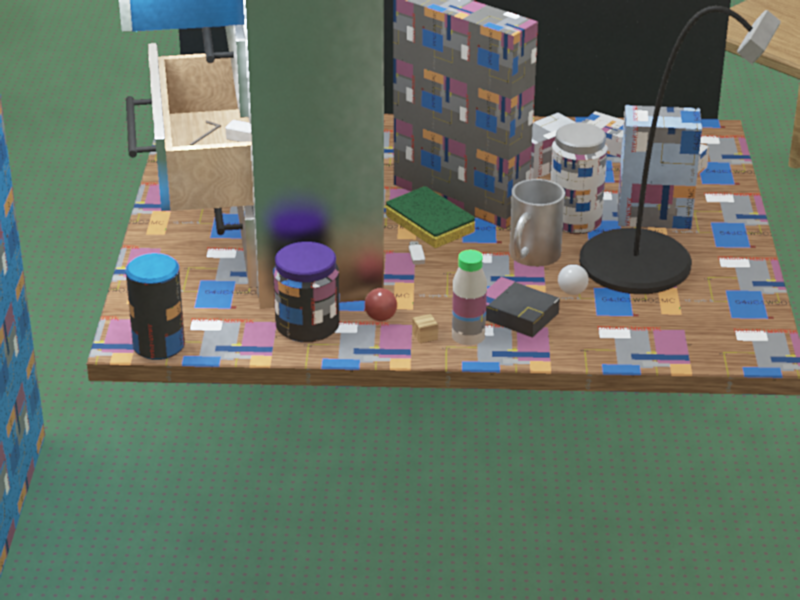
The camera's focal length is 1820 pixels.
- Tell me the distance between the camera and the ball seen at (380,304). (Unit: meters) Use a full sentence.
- Seen from the camera, the ball seen at (380,304) lies at a depth of 2.32 metres.
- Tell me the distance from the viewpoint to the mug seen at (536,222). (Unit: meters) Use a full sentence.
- The mug seen at (536,222) appears at a camera distance of 2.42 metres.
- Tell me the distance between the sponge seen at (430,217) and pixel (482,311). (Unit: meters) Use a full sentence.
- The straight-line distance between the sponge seen at (430,217) and pixel (482,311) is 0.28 metres.
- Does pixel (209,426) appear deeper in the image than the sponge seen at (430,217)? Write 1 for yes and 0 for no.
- 1
